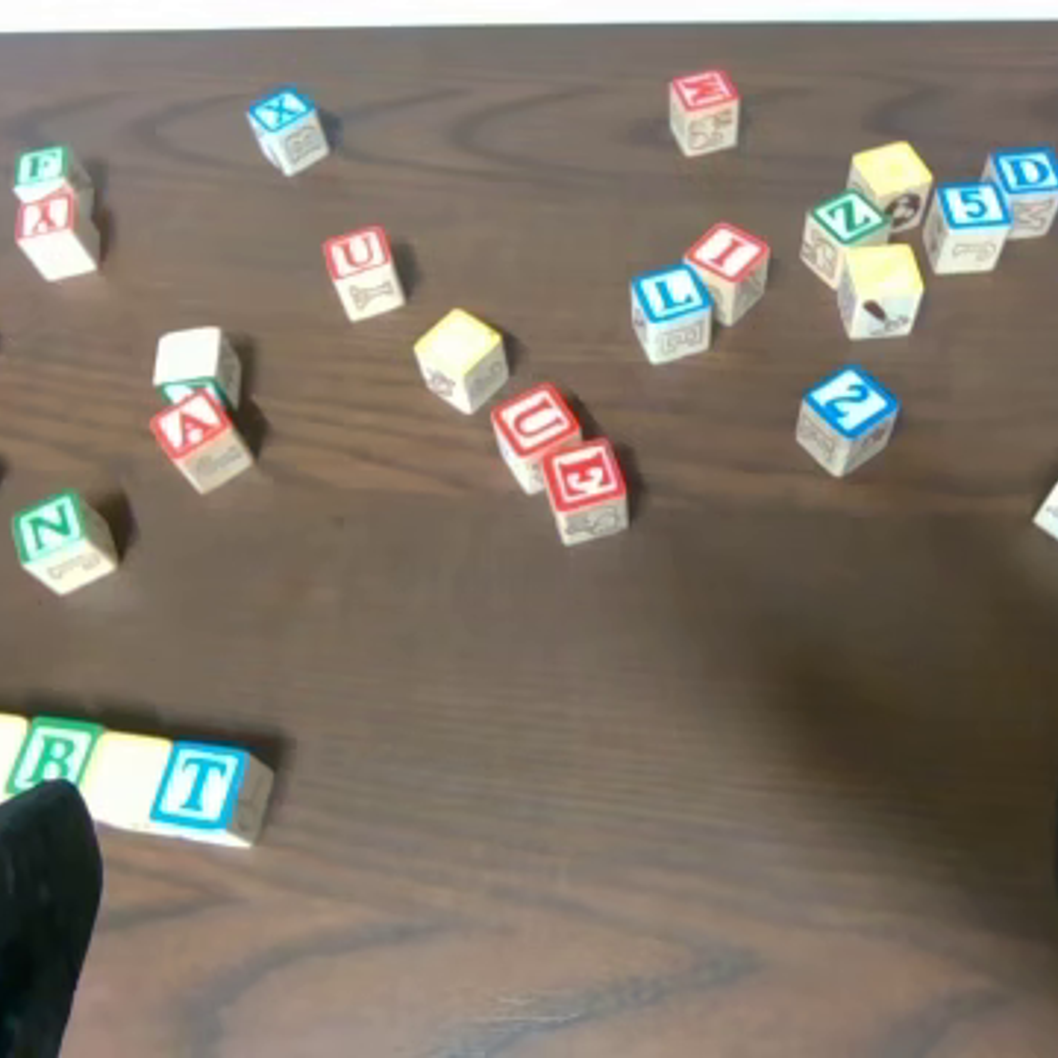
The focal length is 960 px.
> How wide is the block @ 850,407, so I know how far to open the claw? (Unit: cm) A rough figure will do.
Somewhere near 4 cm.
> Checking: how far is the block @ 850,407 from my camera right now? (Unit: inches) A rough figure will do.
It's 16 in away.
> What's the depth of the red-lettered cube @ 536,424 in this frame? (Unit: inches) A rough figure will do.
It's 16 in away.
